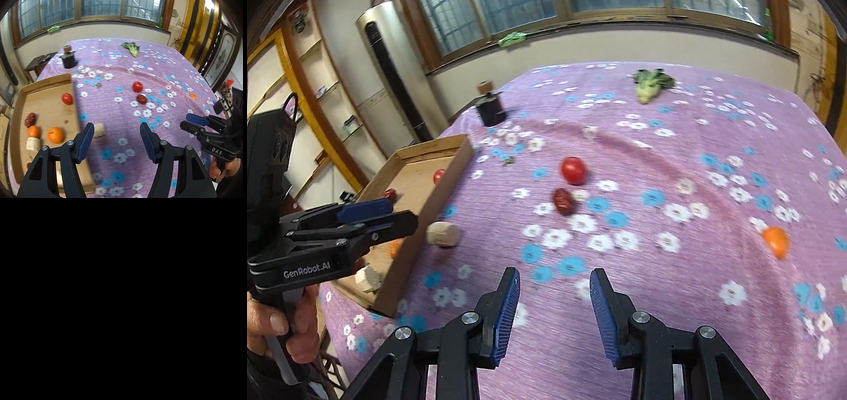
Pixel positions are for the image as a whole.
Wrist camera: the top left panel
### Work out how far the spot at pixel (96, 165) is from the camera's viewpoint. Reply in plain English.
The spot at pixel (96, 165) is at a depth of 0.150 m.

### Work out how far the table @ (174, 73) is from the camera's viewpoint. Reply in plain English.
The table @ (174, 73) is at a depth of 0.373 m.

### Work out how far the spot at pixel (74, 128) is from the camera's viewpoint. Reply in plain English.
The spot at pixel (74, 128) is at a depth of 0.192 m.

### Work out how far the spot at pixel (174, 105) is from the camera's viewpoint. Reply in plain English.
The spot at pixel (174, 105) is at a depth of 0.257 m.

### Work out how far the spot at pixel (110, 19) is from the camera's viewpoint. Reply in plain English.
The spot at pixel (110, 19) is at a depth of 0.933 m.

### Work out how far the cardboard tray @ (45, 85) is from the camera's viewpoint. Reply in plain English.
The cardboard tray @ (45, 85) is at a depth of 0.239 m.

